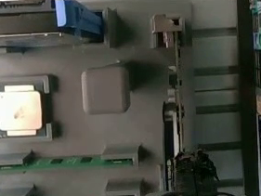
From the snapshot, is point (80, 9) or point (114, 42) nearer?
point (80, 9)

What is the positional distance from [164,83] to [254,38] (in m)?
0.102

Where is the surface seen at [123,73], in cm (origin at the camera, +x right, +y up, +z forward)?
(-0.4, 1.6, 23.8)

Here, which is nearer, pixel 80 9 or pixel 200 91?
pixel 80 9

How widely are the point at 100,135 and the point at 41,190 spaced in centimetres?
8.3

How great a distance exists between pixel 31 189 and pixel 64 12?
0.235m

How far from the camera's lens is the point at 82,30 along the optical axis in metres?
0.269

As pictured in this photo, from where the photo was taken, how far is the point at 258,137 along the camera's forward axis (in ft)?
1.186

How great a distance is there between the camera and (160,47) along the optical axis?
0.343 meters

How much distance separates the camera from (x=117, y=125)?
38.4cm

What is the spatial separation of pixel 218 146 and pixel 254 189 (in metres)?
0.056

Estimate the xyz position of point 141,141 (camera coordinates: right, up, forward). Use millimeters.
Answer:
(12, -44, 384)

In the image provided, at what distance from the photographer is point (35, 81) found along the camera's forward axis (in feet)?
1.221

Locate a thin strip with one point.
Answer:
[174, 103]

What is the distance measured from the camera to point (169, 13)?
14.38 inches

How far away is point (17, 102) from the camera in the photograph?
372mm

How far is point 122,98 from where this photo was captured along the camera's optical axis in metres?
0.238

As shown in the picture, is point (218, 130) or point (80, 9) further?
point (218, 130)
